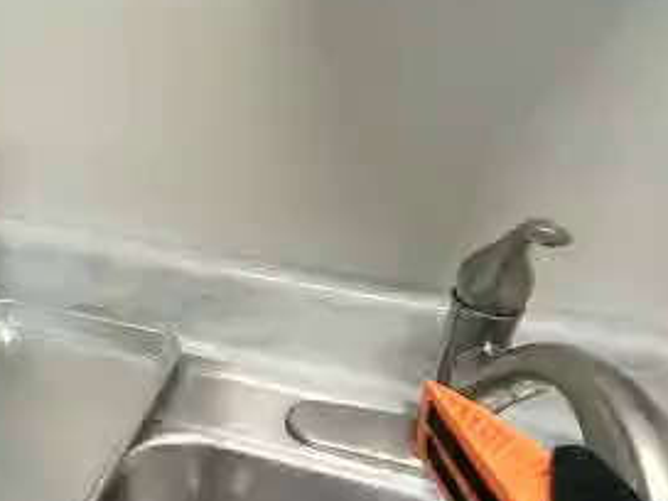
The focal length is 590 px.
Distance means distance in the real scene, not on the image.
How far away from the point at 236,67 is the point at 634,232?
0.33 meters

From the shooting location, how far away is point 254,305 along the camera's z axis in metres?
0.54

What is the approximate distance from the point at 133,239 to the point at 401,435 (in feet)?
0.99

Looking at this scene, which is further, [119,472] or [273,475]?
[273,475]

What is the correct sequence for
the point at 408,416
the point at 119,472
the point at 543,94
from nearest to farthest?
the point at 119,472 → the point at 543,94 → the point at 408,416

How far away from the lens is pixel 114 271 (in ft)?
1.78

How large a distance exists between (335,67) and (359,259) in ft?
0.55

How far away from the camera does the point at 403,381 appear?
55.6 cm

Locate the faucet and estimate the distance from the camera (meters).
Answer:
(617, 428), 0.283 meters

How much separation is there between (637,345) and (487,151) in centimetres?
19.7

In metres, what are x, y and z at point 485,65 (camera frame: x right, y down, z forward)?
(0.102, -0.131, 0.453)

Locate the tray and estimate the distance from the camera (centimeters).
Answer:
[28, 453], 41.0 centimeters

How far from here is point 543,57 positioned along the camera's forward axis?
44.7cm

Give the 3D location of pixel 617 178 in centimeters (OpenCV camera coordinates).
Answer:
(19.9, -5.2, 48.5)

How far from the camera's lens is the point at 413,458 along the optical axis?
18.61 inches

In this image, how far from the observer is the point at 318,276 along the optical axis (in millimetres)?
542

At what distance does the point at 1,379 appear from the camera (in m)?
0.47

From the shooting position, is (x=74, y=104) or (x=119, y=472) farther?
(x=74, y=104)

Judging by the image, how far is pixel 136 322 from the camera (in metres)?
0.56
